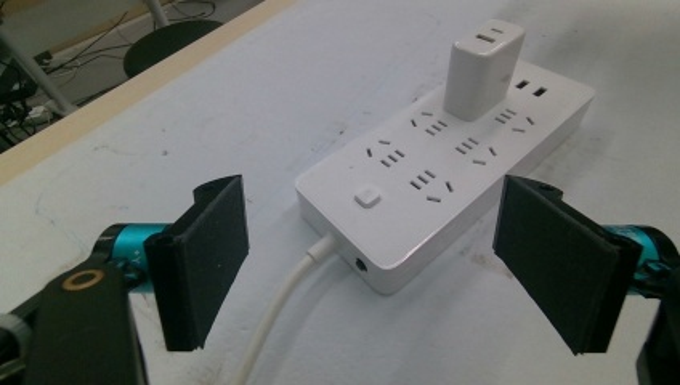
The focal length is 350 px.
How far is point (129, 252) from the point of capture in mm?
78

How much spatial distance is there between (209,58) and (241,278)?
0.287 metres

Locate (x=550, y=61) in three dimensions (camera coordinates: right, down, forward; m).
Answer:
(0.200, -0.125, 0.329)

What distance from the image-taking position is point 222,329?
0.190m

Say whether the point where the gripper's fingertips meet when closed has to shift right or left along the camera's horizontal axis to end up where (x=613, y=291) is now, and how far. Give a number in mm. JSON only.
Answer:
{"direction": "right", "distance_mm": 44}

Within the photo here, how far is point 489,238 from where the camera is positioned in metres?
0.212

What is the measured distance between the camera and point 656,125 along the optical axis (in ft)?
0.860

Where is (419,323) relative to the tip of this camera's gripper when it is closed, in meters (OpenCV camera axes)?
(0.032, 0.061, 0.070)

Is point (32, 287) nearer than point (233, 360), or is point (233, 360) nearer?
point (233, 360)

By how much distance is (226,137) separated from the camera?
29.8cm

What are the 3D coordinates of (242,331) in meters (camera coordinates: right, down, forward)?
(-0.053, 0.075, 0.189)

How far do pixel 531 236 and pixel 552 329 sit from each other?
118 mm

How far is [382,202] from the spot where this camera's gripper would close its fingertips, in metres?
0.088

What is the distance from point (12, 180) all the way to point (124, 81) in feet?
5.308

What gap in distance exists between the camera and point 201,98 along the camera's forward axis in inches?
13.39

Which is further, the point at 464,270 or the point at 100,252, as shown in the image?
the point at 464,270

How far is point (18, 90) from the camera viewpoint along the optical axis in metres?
1.544

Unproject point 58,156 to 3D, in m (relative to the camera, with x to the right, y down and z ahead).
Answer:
(-0.248, -0.032, 0.303)

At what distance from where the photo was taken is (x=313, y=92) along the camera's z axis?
1.080 feet

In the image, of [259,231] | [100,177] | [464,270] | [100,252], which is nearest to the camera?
[100,252]

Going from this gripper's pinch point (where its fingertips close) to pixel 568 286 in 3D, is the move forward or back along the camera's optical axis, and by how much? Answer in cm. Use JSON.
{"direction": "back", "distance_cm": 3.6}

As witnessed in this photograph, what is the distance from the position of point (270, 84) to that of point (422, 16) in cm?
20.5

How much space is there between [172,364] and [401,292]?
0.127m

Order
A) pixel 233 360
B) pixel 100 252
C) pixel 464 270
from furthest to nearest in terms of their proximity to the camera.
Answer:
1. pixel 464 270
2. pixel 233 360
3. pixel 100 252

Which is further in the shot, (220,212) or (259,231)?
(259,231)

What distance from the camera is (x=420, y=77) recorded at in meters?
0.329

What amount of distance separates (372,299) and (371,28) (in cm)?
32.7
